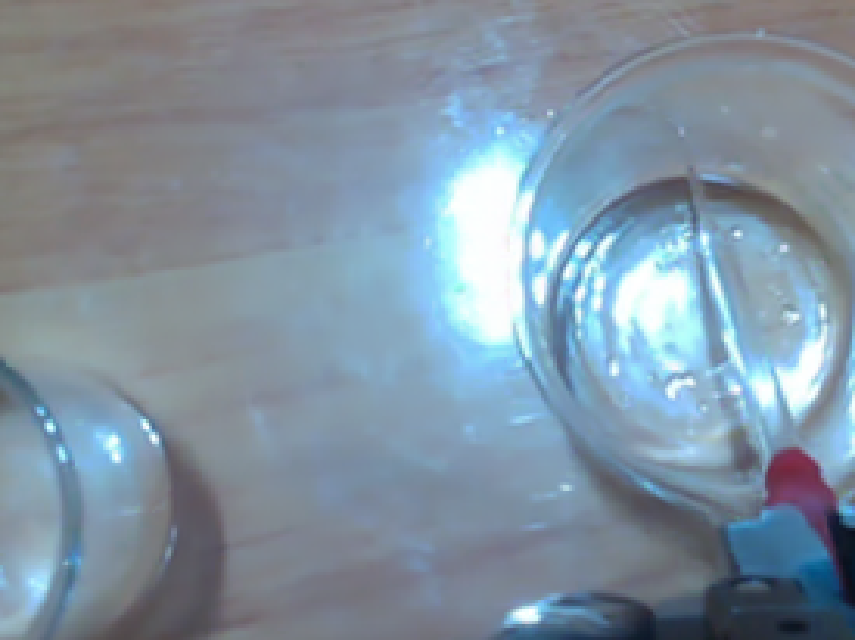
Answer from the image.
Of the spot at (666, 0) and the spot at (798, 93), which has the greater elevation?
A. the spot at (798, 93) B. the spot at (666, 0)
A
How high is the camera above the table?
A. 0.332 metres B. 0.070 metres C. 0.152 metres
A
